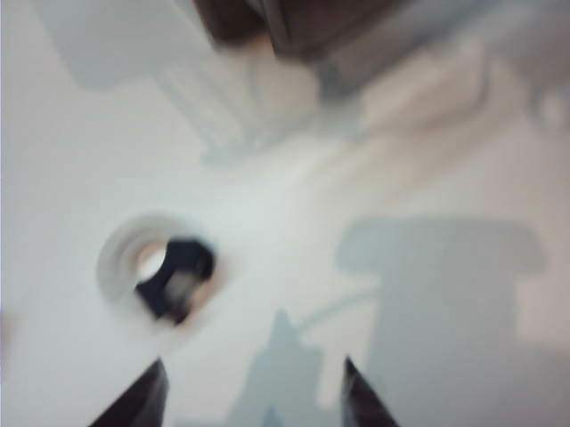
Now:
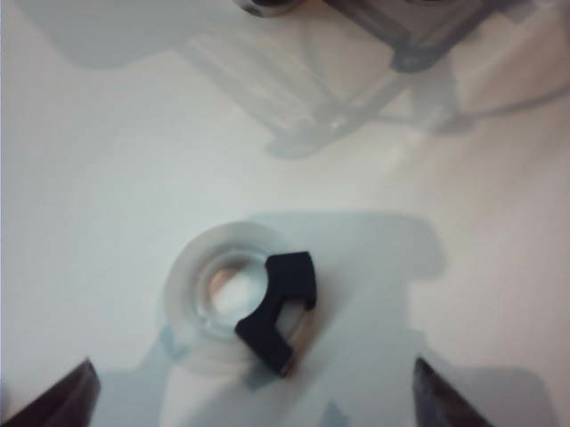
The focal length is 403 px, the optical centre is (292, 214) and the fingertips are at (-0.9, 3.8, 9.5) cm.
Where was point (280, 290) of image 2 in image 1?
[173, 262]
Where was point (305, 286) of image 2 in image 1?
[192, 260]
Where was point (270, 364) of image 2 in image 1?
[157, 313]
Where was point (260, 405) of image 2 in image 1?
[155, 343]
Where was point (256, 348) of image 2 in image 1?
[149, 302]
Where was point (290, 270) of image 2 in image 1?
[184, 248]
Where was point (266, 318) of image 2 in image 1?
[159, 281]
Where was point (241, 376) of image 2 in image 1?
[146, 322]
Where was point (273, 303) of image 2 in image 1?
[167, 271]
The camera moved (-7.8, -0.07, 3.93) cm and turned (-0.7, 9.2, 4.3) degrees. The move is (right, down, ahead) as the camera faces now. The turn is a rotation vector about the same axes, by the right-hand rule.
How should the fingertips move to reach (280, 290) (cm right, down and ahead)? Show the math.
Same point in image 1: (173, 262)
Lens distortion: small
Corrected for the turn = (173, 262) rotated by (0.7, -9.2, -4.3) degrees = (103, 272)
Disparity in x = 103 - 280 = -177 px
Pixels from centre = 103 - 292 = -189 px
Depth = (focal length × move right - pixels from centre × move ahead) / disparity = (403 × (-7.8) - (-189) × 3.93) / (-177) = (-3143.4 - (-742.77)) / (-177) = -2400.63 / (-177) = 13.6 cm
Right of the camera = (x - centre x) × depth / focal length = (280 - 292) × 13.6 / 403 = -0.4 cm
Down from the camera = (y - centre y) × depth / focal length = (290 - 214) × 13.6 / 403 = 2.6 cm
From the fingertips = (right, down, depth) - fingertips = (-0.4, 2.6, 13.6) - (-0.9, 3.8, 9.5) = (0.5, -1.2, 4.1) cm
Between the fingers? no
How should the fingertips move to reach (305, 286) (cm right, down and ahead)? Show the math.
Same point in image 1: (192, 260)
Lens distortion: small
Corrected for the turn = (192, 260) rotated by (0.7, -9.2, -4.3) degrees = (124, 268)
Disparity in x = 124 - 305 = -181 px
Pixels from centre = 124 - 292 = -168 px
Depth = (focal length × move right - pixels from centre × move ahead) / disparity = (403 × (-7.8) - (-168) × 3.93) / (-181) = (-3143.4 - (-660.24)) / (-181) = -2483.16 / (-181) = 13.7 cm
Right of the camera = (x - centre x) × depth / focal length = (305 - 292) × 13.7 / 403 = 0.4 cm
Down from the camera = (y - centre y) × depth / focal length = (286 - 214) × 13.7 / 403 = 2.4 cm
From the fingertips = (right, down, depth) - fingertips = (0.4, 2.4, 13.7) - (-0.9, 3.8, 9.5) = (1.3, -1.4, 4.2) cm
Between the fingers? no
